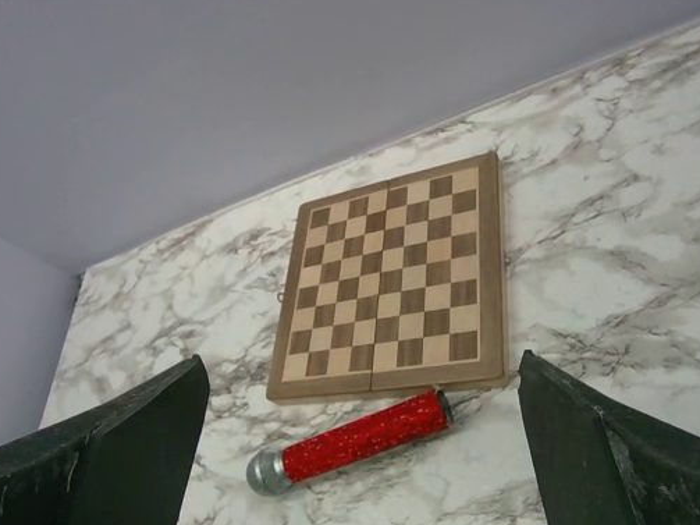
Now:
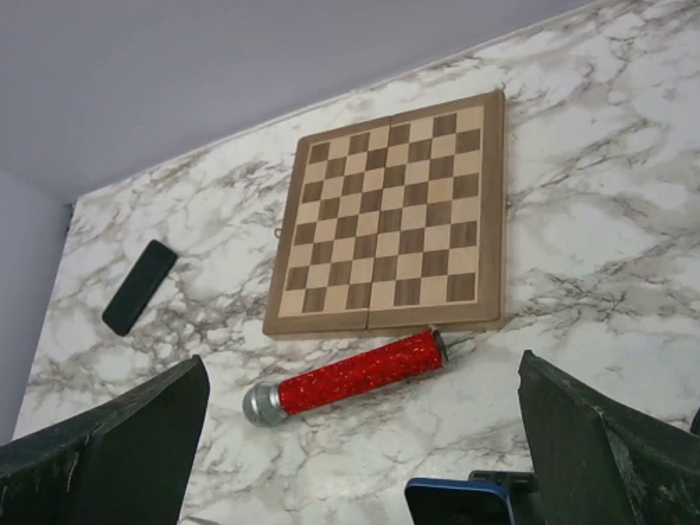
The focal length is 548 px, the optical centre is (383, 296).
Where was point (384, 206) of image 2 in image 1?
[385, 268]
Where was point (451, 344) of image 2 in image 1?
[456, 404]
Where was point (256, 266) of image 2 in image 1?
[260, 331]
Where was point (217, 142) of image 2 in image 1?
[221, 211]
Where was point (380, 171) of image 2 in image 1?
[380, 234]
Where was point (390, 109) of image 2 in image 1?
[388, 173]
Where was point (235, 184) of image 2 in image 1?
[239, 251]
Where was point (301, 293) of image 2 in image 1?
[304, 356]
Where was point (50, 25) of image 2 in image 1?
[63, 108]
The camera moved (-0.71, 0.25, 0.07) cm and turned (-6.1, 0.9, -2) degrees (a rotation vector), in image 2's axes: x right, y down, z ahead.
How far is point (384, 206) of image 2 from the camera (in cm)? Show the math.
Same point in image 1: (385, 268)
Lens distortion: small
With the camera's turn undone = (385, 268) rotated by (6.1, -0.9, 2) degrees = (378, 209)
Disparity in x = 378 - 384 = -6 px, too small to triangulate
Depth: about 64.8 cm
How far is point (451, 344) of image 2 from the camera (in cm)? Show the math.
Same point in image 1: (456, 404)
Lens distortion: small
With the camera's turn undone = (456, 404) rotated by (6.1, -0.9, 2) degrees = (443, 347)
Disparity in x = 443 - 451 = -8 px, too small to triangulate
Depth: about 57.0 cm
